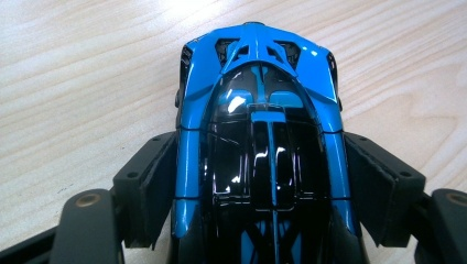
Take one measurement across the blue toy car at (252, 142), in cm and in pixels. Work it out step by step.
Real span ≈ 5.7 cm
Edges: (178, 142), (343, 142)
Span in pixels = 343 - 178 = 165 px
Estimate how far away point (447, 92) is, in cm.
12.8
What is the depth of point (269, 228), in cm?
7.3
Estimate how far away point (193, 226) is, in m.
0.073
